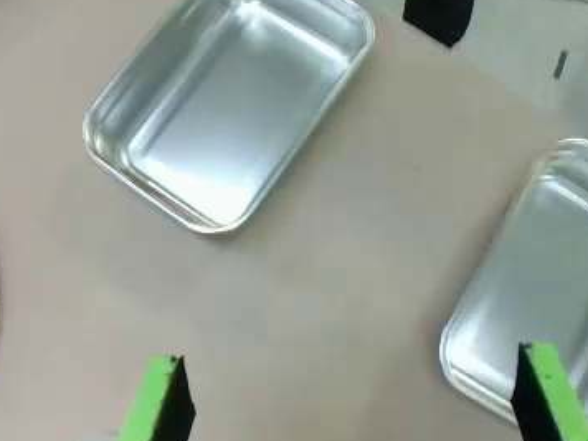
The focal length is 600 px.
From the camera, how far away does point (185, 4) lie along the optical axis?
38.7cm

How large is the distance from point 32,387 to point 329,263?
0.755 ft

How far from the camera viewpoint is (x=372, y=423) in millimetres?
382

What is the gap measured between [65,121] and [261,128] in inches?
5.93

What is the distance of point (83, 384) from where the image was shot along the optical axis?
38.9 cm

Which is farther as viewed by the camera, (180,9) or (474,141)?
(474,141)

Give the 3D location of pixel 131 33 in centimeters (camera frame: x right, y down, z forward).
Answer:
(-12.8, -14.4, 43.9)

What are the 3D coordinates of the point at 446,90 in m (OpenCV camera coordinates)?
(0.114, -0.097, 0.429)

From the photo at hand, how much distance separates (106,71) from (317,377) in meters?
0.273

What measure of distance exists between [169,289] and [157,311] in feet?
0.055

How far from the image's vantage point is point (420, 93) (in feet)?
1.404

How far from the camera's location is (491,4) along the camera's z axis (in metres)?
1.426

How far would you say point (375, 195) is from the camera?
1.356ft

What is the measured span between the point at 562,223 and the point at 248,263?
22.8 cm

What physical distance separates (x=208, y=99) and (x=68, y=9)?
150 millimetres

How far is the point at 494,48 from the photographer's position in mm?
1399

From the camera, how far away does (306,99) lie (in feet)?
1.391

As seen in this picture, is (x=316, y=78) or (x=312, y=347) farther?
(x=316, y=78)

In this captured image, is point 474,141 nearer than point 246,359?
No

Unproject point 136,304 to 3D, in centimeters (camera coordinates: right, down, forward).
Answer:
(-10.9, 5.8, 40.0)

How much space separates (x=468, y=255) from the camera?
0.403 metres
